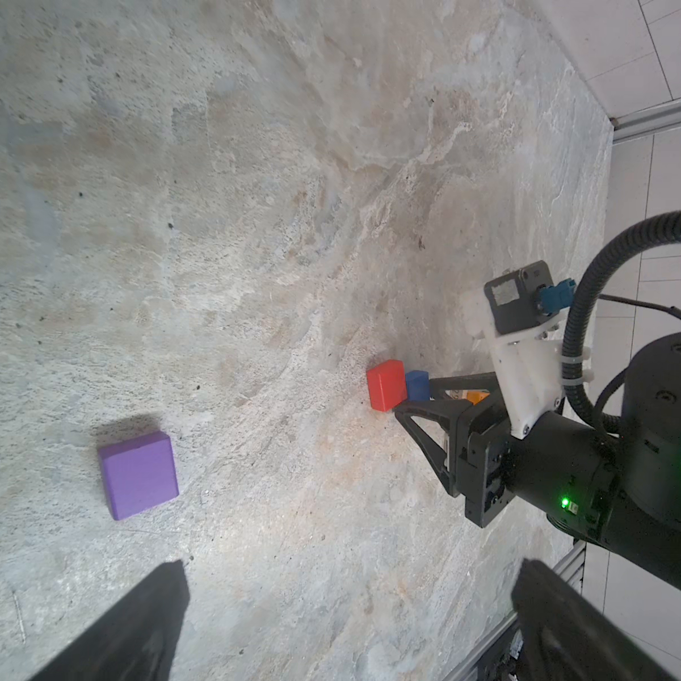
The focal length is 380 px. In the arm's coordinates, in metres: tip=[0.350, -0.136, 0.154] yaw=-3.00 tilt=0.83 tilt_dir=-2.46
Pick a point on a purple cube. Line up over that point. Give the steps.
Purple cube: pixel (138, 462)
Spot straight below the gripper: (167, 458)
Offset right in the picture ≈ -0.013 m
Offset up in the picture ≈ 0.001 m
Picture right, in the arm's axes = (cos(yaw), sin(yaw)) = (cos(-3.00), sin(-3.00)) = (-0.990, -0.141)
Picture up, in the arm's axes = (-sin(yaw), cos(yaw)) = (0.141, -0.990)
Move = offset right * picture right + offset up * picture up = -0.013 * (-0.990, -0.141) + 0.001 * (0.141, -0.990) = (0.013, 0.001) m
New position = tip + move = (0.350, -0.136) + (0.013, 0.001) = (0.363, -0.135) m
Distance to move = sqrt(0.013^2 + 0.001^2) = 0.013 m
Lined up before moving (within 0.02 m)? 0.013 < 0.02, so yes
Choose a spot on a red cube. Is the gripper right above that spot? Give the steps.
Red cube: pixel (387, 389)
Spot straight below the gripper: (167, 458)
Offset right in the picture ≈ 0.162 m
Offset up in the picture ≈ 0.016 m
Picture right, in the arm's axes = (cos(yaw), sin(yaw)) = (cos(-3.00), sin(-3.00)) = (-0.990, -0.141)
Picture up, in the arm's axes = (-sin(yaw), cos(yaw)) = (0.141, -0.990)
Move = offset right * picture right + offset up * picture up = 0.162 * (-0.990, -0.141) + 0.016 * (0.141, -0.990) = (-0.158, -0.039) m
New position = tip + move = (0.350, -0.136) + (-0.158, -0.039) = (0.192, -0.175) m
Distance to move = sqrt((-0.158)^2 + (-0.039)^2) = 0.163 m
Lined up (within 0.02 m)? 0.163 >= 0.02, so no
